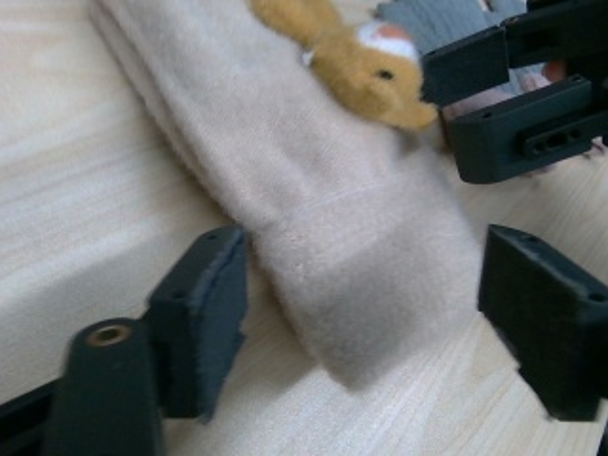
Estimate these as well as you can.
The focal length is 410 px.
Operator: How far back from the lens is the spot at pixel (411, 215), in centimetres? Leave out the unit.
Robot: 13.4
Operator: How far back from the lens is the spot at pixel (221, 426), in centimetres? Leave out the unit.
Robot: 11.7
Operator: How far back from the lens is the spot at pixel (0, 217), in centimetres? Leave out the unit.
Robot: 11.5
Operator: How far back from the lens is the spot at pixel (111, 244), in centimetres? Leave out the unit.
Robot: 12.5
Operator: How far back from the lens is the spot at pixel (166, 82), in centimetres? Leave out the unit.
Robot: 12.9
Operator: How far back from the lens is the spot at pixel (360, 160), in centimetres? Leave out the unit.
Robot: 13.3
